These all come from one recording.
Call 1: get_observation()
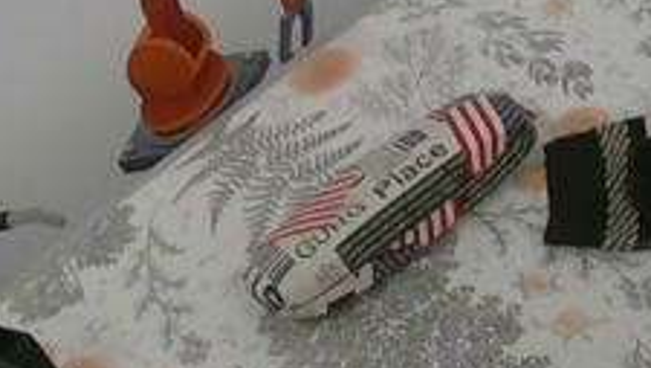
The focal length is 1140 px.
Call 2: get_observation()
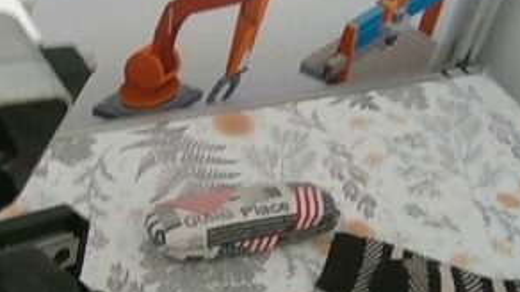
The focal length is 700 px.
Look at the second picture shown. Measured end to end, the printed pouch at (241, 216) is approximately 16.0 centimeters.
